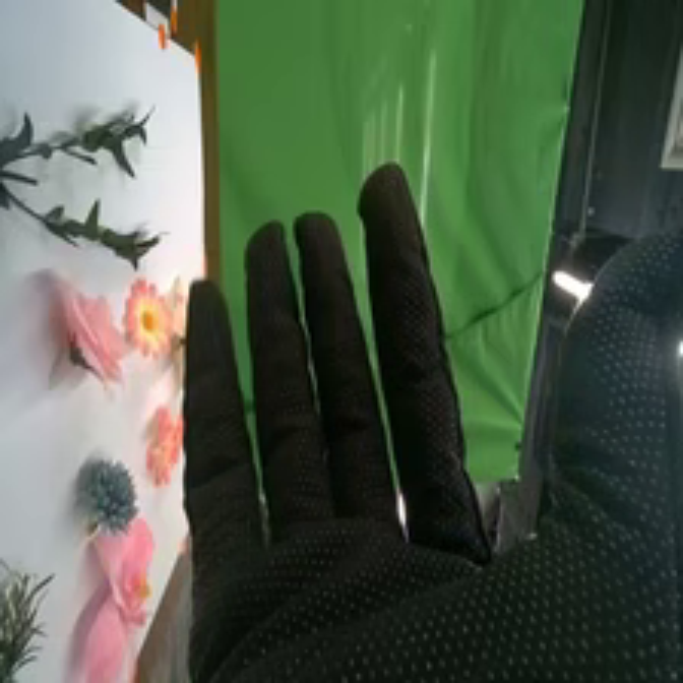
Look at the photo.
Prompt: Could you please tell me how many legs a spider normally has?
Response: A spider normally has eight legs.

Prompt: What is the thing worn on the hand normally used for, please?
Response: Protecting the hand and improving grip

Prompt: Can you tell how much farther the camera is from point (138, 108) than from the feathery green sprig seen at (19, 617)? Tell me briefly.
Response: About 9.4 cm further away.

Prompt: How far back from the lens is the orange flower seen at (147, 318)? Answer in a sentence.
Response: Its depth is about 29.7 cm.

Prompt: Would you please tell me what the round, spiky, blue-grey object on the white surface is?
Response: It is a spiky, ball-shaped flower head.

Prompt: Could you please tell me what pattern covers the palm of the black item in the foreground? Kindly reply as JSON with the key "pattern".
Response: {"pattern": "small light dots"}

